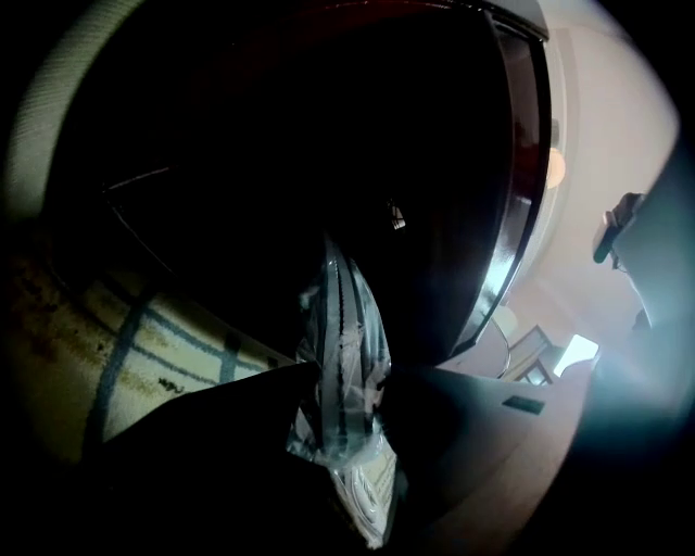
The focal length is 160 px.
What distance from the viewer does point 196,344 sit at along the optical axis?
138 mm

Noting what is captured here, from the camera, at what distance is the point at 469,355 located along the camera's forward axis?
511 millimetres

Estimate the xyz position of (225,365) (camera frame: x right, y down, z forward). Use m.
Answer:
(-0.145, 0.113, 0.161)

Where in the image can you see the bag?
(342, 325)

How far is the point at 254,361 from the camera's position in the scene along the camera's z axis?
0.681 ft

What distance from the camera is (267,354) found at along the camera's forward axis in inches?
9.36

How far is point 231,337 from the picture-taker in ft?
0.63

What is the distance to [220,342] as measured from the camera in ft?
0.56

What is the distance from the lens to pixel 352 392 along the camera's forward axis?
87 mm

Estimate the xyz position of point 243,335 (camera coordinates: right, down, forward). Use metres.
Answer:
(-0.146, 0.090, 0.212)

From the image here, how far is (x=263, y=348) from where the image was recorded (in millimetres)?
237
